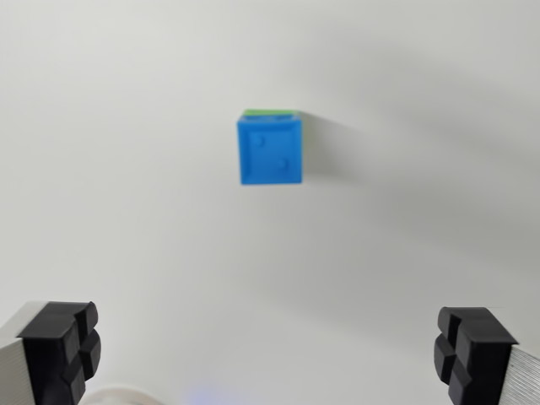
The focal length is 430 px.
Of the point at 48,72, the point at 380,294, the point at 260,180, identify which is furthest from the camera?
the point at 380,294

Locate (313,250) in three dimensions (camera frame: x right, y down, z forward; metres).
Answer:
(0.043, 0.053, 0.491)

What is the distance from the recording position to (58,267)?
49.7cm

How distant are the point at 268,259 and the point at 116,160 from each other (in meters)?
0.200

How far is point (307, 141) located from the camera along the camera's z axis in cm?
45.6

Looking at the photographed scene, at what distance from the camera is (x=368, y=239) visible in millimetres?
487

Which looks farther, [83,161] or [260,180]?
[83,161]

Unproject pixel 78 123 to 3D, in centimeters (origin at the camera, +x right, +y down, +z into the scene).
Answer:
(-20.7, -8.4, 45.1)

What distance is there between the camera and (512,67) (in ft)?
1.430

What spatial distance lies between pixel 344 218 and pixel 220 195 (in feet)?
0.463

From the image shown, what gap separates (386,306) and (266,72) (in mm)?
302

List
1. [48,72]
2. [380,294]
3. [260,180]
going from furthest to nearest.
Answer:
[380,294] > [48,72] > [260,180]

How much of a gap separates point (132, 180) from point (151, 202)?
31mm

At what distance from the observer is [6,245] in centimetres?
48.9

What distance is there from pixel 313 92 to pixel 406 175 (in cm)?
13.5

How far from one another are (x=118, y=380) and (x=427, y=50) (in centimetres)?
52.5

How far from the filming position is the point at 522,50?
1.414 ft

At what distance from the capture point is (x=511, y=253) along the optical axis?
49.2cm

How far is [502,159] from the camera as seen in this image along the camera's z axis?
46.1 cm

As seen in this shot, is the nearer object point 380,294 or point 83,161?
point 83,161

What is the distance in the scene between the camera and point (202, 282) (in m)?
0.503

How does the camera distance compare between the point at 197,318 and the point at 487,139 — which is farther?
the point at 197,318

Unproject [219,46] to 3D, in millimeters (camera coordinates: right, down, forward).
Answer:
(-57, -158, 430)
